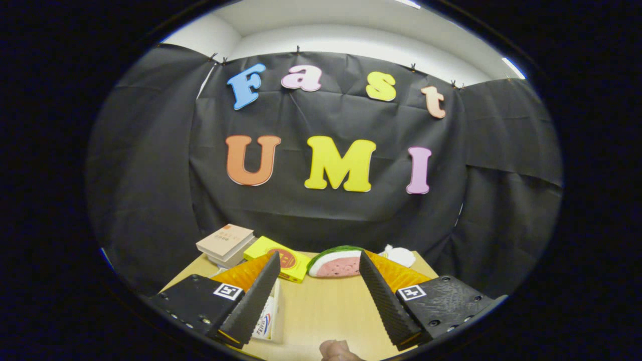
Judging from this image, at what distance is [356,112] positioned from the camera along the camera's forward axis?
29.38 inches

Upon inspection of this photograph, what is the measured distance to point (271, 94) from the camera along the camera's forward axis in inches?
28.61

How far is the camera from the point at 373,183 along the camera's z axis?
79.8cm

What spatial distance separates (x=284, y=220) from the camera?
32.57 inches

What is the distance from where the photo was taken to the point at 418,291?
0.199 ft

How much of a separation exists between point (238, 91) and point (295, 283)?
1181mm

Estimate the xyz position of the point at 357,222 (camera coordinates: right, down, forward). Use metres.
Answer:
(0.169, 0.227, 0.819)

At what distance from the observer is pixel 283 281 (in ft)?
1.669

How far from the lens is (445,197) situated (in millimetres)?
778

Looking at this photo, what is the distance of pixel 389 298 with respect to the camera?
6.6 cm

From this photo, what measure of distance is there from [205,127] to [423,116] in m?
1.309

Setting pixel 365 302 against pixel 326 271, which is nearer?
pixel 365 302

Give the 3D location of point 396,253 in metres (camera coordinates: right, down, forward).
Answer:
(0.307, 0.345, 0.591)

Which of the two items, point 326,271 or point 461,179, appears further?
point 461,179

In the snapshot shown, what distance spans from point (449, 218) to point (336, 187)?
77.8 centimetres

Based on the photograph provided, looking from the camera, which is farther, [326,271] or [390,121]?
[390,121]

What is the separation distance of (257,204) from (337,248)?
494 millimetres

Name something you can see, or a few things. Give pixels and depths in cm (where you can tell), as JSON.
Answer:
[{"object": "yellow box", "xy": [287, 262], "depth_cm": 56.8}, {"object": "watermelon slice", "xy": [335, 262], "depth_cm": 56.3}, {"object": "desk", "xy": [321, 311]}]
